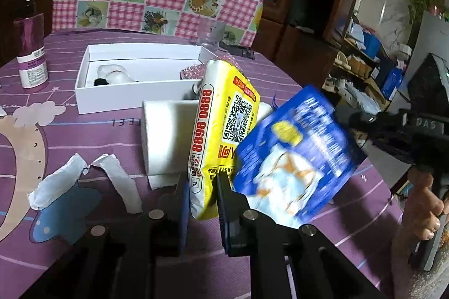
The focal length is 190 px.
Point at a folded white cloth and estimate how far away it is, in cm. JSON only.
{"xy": [166, 136], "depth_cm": 14.5}
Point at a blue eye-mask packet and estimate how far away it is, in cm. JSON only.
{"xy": [299, 161], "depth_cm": 14.0}
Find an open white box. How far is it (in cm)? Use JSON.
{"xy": [141, 73], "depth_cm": 33.9}
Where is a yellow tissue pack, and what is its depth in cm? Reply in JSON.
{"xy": [222, 124], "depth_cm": 11.5}
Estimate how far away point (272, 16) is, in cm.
62.9
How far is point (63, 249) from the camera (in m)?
0.10
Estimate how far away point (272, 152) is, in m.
0.14
